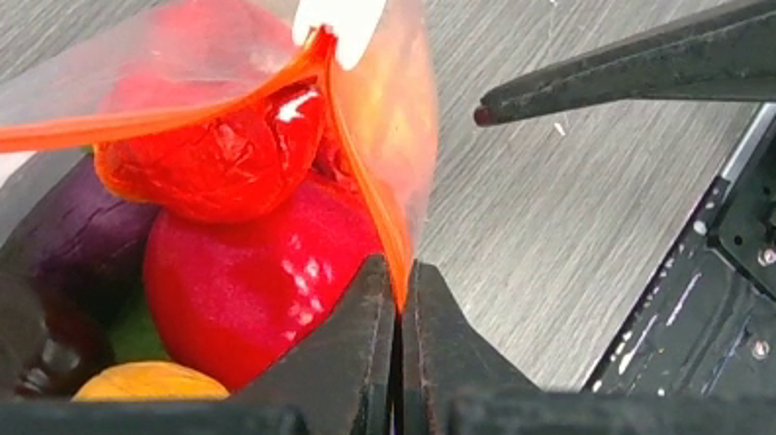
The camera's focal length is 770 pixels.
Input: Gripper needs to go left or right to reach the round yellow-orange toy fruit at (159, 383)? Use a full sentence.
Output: Compared with the jaws, the round yellow-orange toy fruit at (159, 383) is off to the left.
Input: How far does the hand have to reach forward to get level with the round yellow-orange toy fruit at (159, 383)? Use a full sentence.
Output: Along the tool axis, the round yellow-orange toy fruit at (159, 383) sits beyond the tool tip by 0.005m.
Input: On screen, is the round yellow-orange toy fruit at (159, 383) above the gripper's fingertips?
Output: No.
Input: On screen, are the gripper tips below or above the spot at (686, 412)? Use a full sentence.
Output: In the photo, the gripper tips are above the spot at (686, 412).
